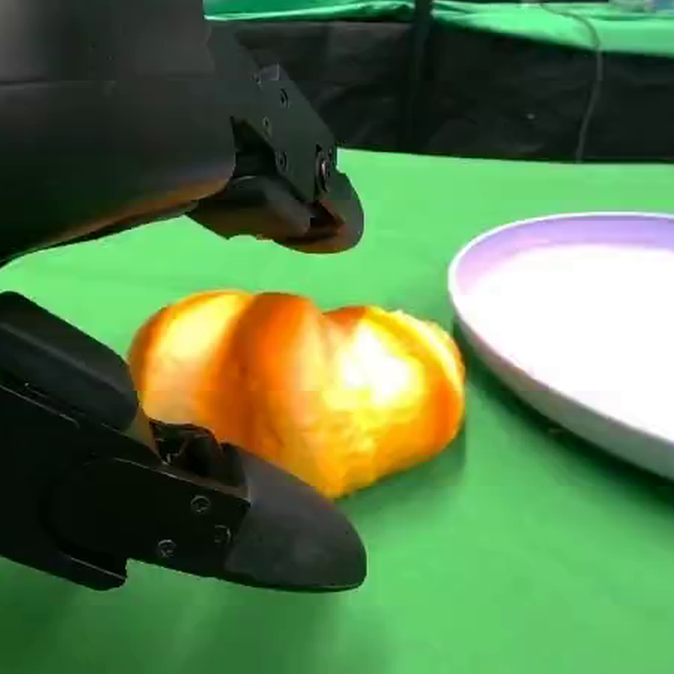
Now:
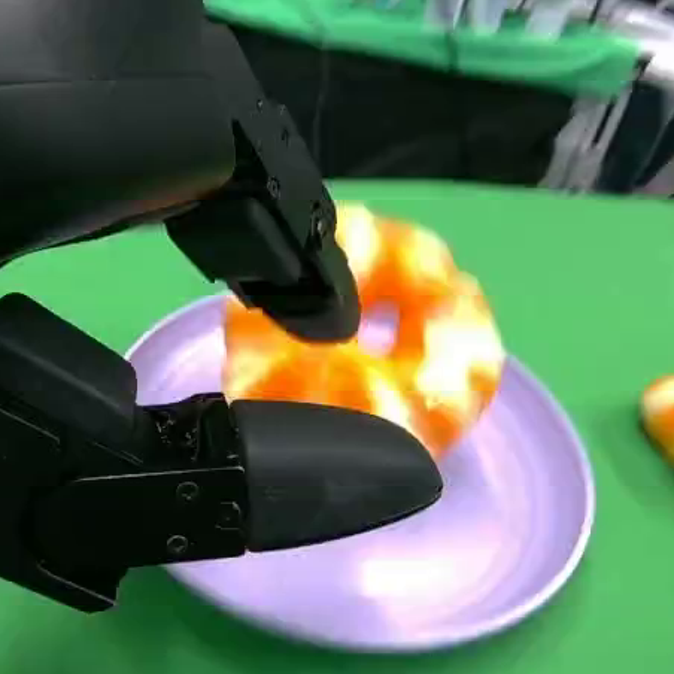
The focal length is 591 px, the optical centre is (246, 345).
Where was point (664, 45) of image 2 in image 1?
out of view
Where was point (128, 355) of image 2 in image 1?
[461, 250]
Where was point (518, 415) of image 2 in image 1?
out of view
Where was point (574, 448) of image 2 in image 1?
out of view
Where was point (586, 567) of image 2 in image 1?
out of view
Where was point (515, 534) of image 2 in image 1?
out of view
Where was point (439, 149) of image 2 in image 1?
out of view
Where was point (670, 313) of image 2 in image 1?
out of view
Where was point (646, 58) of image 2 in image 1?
out of view
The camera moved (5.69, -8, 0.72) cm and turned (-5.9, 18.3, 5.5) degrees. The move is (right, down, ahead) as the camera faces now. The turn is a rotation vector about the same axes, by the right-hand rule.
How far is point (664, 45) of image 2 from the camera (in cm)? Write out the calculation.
In image 1: out of view, so can't triangulate
Depth by eye: about 100.0 cm
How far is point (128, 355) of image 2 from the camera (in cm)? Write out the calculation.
In image 1: (461, 250)
Lens distortion: small
Without the rotation = (461, 250) rotated by (5.9, -18.3, -5.5) degrees = (254, 183)
Shift in y = 183 - 355 = -172 px
Pixels from centre = 183 - 345 = -162 px
Depth = (focal length * move down - pixels from centre * move ahead) / shift = (591 * (-8) - (-162) * 0.72) / (-172) = (-4728 - (-116.64)) / (-172) = -4611.36 / (-172) = 26.8 cm
